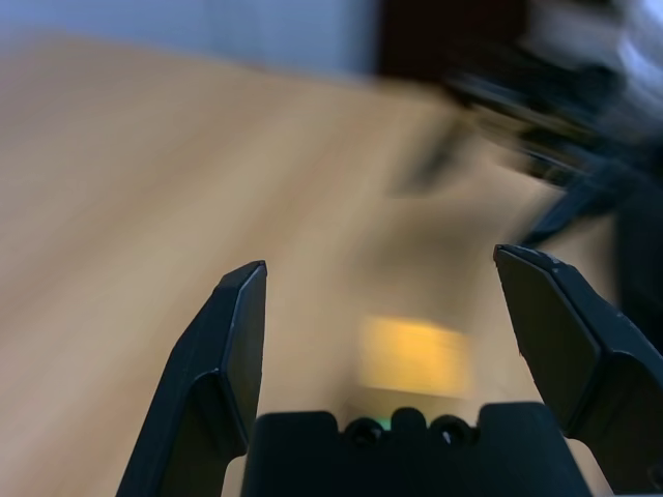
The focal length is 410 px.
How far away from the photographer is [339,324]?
35.7 centimetres

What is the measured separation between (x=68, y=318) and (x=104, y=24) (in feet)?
2.579

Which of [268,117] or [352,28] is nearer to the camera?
[268,117]

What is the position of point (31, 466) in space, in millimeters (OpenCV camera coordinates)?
(-204, 147, 276)

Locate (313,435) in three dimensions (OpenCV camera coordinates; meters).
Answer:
(-0.003, 0.028, 0.061)

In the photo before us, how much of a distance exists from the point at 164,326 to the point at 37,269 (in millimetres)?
150

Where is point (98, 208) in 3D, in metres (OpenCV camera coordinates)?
(-0.255, -0.046, 0.446)

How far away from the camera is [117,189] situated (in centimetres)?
46.7

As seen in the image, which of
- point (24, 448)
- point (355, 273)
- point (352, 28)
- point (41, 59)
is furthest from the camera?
point (352, 28)

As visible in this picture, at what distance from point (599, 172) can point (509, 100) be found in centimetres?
6.6

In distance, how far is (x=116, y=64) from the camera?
68.0cm

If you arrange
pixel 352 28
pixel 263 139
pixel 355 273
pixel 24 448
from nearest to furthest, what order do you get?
pixel 24 448 → pixel 355 273 → pixel 263 139 → pixel 352 28

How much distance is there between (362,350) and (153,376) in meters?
0.168

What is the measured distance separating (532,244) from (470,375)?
14.9 centimetres

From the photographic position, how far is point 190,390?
74mm

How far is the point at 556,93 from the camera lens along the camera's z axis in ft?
0.782

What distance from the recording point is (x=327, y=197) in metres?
0.468

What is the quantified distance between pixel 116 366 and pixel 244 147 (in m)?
0.310

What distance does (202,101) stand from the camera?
0.606 meters

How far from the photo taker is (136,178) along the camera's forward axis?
1.576 feet

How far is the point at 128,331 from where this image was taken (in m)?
0.348

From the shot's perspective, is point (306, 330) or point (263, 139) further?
point (263, 139)

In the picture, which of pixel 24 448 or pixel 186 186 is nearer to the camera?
pixel 24 448
